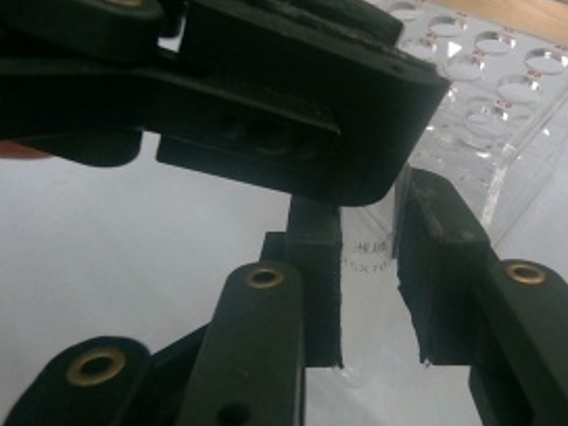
| the tube at (368, 266) vs point (447, 147) closest | the tube at (368, 266) |
| point (535, 78) vs point (291, 289) closest | point (291, 289) |
| point (243, 203) vs point (493, 134) closest | point (493, 134) |
